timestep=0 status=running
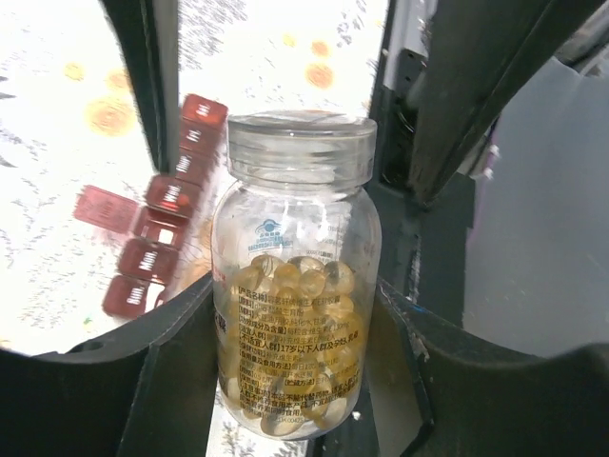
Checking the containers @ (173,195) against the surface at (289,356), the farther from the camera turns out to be the containers @ (173,195).
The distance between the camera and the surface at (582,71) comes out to twenty-two inches.
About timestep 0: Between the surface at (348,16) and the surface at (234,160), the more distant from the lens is the surface at (348,16).
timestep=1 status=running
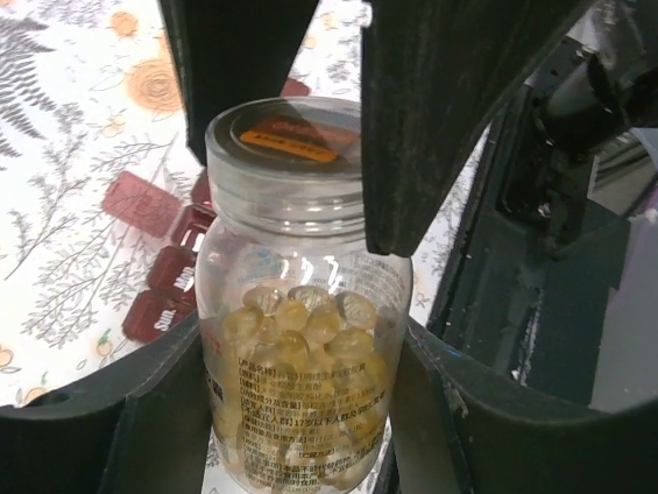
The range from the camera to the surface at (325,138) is three inches.
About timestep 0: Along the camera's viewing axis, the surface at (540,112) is twenty inches out.
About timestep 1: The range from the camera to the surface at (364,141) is three inches.
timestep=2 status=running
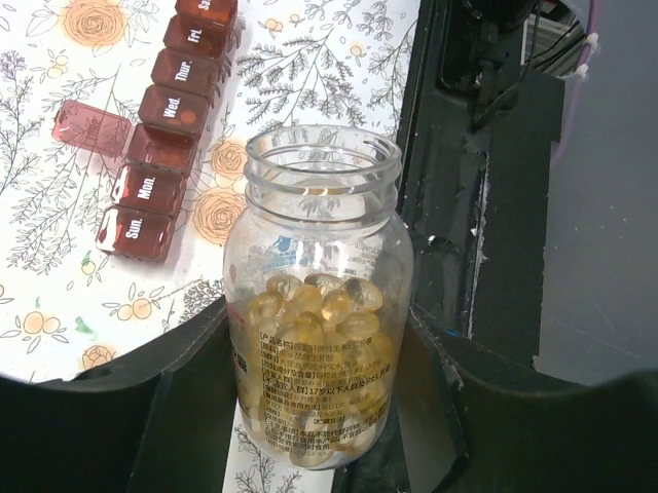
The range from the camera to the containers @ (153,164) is ten inches.
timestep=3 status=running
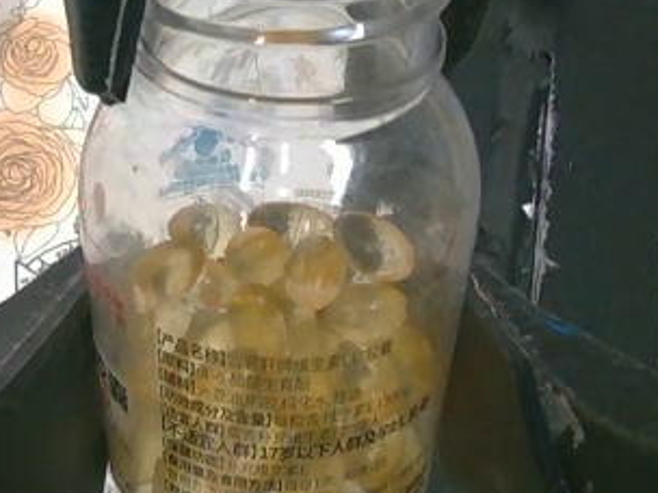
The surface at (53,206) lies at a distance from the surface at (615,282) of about eight inches.
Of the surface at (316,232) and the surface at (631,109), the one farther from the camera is the surface at (631,109).
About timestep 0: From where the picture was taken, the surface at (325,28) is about seventeen inches away.
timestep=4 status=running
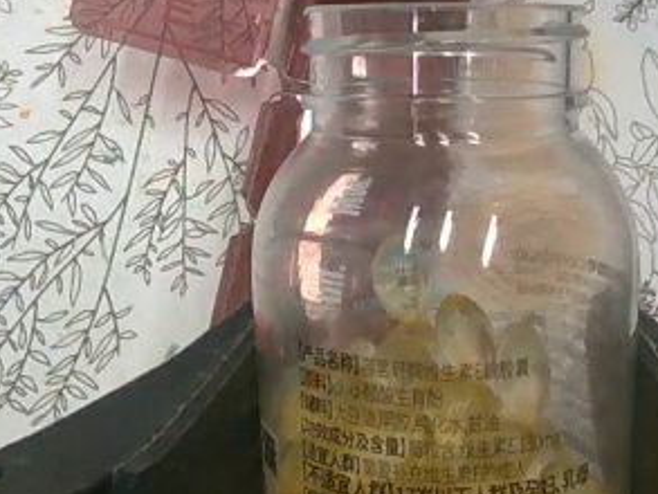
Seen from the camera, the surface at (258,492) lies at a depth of five inches.
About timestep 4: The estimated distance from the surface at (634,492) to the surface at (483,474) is one inch.
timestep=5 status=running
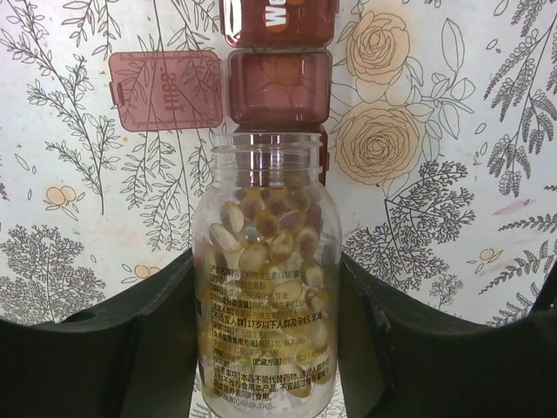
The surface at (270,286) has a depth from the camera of four inches.
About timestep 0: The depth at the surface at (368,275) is four inches.
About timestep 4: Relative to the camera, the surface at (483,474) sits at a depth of four inches.
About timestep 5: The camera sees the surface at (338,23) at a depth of five inches.
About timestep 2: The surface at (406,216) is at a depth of twelve inches.
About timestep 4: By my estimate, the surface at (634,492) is four inches from the camera.
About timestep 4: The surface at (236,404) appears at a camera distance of four inches.
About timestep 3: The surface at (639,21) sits fourteen inches from the camera.
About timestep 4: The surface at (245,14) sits seven inches from the camera.
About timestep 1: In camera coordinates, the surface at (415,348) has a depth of four inches.
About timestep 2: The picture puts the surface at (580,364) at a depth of twelve inches.
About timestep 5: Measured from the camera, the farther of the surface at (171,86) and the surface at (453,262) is the surface at (453,262).
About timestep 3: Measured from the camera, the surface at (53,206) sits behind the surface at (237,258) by seven inches.
